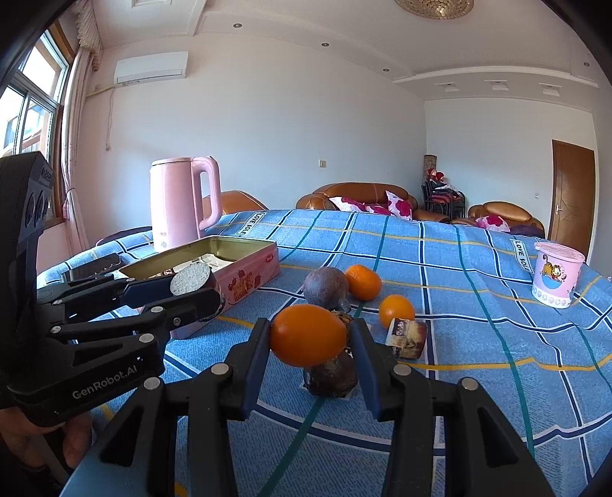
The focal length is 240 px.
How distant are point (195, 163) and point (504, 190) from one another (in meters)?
4.26

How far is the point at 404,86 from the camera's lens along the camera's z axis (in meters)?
3.03

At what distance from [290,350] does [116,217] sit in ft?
8.28

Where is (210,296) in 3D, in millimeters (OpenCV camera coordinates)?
(-62, 21, 137)

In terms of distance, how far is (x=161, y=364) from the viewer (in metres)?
0.08

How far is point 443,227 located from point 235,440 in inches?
19.09

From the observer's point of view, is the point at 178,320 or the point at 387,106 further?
the point at 387,106

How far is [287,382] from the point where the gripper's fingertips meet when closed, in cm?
5.8

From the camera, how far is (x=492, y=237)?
0.37m

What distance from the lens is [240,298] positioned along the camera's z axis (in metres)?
0.27

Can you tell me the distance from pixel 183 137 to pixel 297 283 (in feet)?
7.76

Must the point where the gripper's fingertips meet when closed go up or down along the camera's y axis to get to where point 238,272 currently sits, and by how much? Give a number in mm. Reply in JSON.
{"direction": "up", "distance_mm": 25}

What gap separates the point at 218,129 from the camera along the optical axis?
2.03 metres

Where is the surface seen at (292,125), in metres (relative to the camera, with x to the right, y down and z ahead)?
(-0.200, -1.630, 2.427)

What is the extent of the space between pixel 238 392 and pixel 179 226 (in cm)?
49.3

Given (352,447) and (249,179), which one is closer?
(352,447)

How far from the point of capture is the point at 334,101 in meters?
2.59

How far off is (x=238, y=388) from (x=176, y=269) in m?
0.33

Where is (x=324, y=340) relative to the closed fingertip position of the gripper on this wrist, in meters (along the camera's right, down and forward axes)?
(0.006, 0.000, -0.022)

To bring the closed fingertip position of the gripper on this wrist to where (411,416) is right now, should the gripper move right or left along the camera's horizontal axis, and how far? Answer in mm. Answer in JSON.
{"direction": "right", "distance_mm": 27}

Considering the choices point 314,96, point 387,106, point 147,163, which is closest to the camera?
point 147,163

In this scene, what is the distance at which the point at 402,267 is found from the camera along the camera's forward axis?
353 mm

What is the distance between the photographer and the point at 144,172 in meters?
1.75

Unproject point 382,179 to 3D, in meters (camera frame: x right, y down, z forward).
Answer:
(1.145, -1.295, 3.365)

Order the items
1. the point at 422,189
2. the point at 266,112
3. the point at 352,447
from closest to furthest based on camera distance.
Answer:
the point at 352,447, the point at 266,112, the point at 422,189

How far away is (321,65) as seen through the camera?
2.32m

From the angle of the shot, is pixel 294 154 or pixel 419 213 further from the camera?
pixel 419 213
